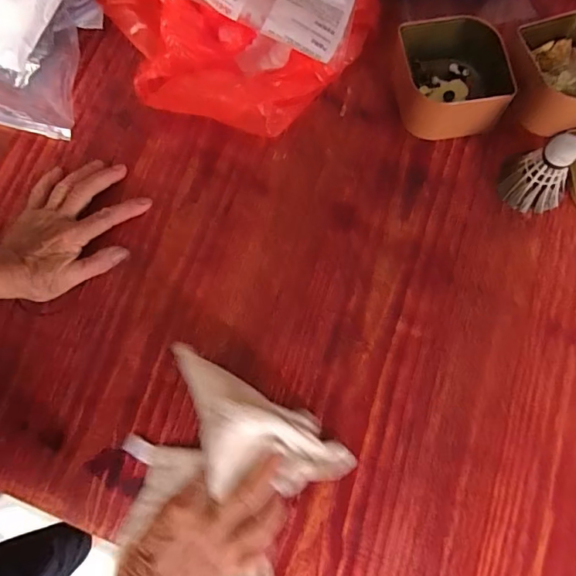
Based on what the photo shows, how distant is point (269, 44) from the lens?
1.615 feet

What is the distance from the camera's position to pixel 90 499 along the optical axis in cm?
42.3

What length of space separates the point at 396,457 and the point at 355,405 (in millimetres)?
57

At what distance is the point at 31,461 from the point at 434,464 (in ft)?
1.193

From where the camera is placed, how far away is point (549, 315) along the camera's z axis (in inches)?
16.41

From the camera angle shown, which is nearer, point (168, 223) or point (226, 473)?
point (226, 473)

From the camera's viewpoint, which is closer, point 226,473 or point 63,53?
point 226,473

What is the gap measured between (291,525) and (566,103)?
464 mm

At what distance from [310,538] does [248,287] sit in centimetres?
23.2

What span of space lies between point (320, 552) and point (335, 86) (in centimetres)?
45.4

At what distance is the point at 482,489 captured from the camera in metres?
0.393

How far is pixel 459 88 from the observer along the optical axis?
463 millimetres

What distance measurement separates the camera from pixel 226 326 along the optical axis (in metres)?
0.447

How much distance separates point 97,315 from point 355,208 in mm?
278

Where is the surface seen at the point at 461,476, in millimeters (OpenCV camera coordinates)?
(154, 166, 398)

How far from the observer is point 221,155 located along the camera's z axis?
0.483 m

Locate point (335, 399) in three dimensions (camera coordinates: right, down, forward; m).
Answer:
(0.045, 0.102, 0.420)

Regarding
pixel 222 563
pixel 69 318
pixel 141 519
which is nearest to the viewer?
pixel 222 563

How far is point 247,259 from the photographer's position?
460 mm

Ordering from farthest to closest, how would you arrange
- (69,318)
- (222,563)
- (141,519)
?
(69,318) > (141,519) > (222,563)

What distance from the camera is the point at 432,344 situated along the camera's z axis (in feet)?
1.387

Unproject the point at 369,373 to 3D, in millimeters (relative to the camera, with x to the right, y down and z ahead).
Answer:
(78, 79, 423)

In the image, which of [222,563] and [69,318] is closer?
[222,563]
